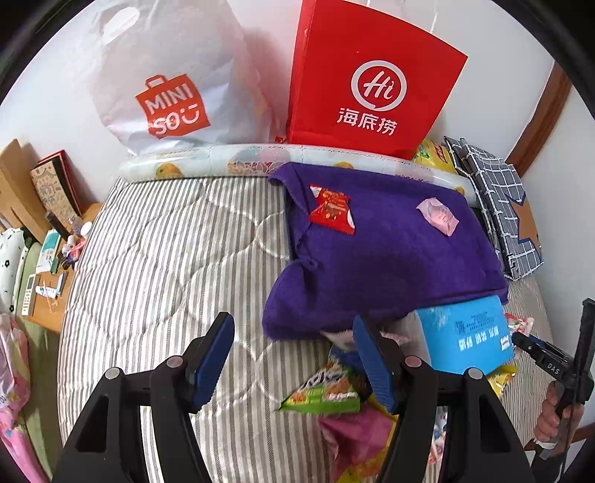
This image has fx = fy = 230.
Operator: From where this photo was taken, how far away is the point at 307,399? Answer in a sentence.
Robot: The estimated depth of the point at 307,399 from the camera is 14.8 centimeters.
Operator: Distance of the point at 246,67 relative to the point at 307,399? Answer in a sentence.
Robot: The distance of the point at 307,399 from the point at 246,67 is about 35.9 centimeters.
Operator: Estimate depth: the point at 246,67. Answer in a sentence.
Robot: The point at 246,67 appears at a camera distance of 20.9 centimeters.
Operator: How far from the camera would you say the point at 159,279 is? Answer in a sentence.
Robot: The point at 159,279 sits 21.6 centimeters from the camera.
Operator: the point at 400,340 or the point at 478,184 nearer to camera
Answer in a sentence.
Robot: Of the point at 478,184 and the point at 400,340, the one nearer the lens is the point at 400,340.
